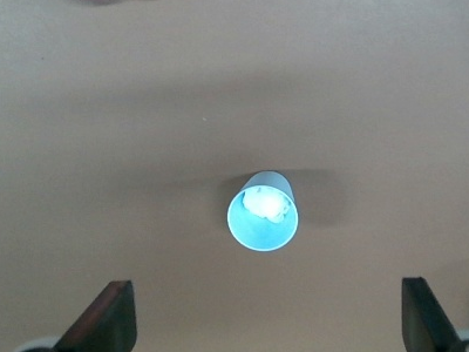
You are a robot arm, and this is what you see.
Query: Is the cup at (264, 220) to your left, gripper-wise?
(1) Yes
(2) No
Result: 1
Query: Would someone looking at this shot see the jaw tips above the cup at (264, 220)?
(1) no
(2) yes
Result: 1
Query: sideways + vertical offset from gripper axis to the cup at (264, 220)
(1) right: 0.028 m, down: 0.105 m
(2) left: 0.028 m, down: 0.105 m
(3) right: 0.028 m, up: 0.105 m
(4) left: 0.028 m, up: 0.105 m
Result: 2
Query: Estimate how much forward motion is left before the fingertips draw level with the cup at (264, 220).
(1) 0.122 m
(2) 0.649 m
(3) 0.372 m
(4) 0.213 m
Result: 3
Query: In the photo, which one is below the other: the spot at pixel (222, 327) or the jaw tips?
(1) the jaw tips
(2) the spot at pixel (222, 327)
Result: 2
